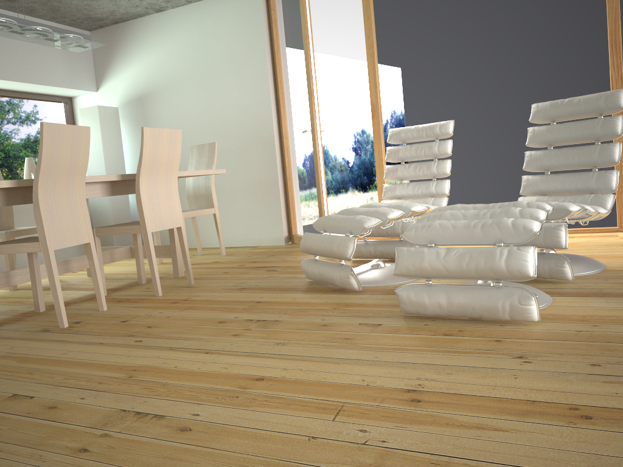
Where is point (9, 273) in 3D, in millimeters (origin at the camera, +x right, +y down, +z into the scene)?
(-1829, 339, 3265)

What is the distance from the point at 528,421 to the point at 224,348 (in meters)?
1.18

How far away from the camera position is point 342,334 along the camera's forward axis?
2.15 meters

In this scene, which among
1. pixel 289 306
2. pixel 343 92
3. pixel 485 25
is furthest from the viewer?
pixel 343 92

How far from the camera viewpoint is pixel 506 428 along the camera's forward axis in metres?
1.28

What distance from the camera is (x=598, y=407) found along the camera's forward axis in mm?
1342

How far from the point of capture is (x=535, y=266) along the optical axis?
2.00 meters

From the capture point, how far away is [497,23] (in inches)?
170

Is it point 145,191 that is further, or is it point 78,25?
point 78,25

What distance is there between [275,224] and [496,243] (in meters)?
3.26

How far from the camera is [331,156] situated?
26.3 metres

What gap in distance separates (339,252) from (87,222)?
4.58 ft

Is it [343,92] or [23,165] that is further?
[343,92]

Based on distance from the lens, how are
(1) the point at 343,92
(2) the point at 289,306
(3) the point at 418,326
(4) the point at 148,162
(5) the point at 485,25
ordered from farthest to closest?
1. (1) the point at 343,92
2. (5) the point at 485,25
3. (4) the point at 148,162
4. (2) the point at 289,306
5. (3) the point at 418,326

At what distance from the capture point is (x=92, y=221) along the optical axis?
5.67m

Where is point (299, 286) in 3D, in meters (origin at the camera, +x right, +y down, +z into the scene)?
(-0.07, 0.41, 3.16)

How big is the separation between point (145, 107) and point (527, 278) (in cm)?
475

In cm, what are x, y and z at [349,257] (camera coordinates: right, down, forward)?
(20, 21, 280)

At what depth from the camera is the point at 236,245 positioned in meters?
5.44

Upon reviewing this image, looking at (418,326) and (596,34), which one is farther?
(596,34)

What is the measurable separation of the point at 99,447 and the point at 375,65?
13.3ft

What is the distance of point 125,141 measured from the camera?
591 cm

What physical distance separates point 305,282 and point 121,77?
378 centimetres
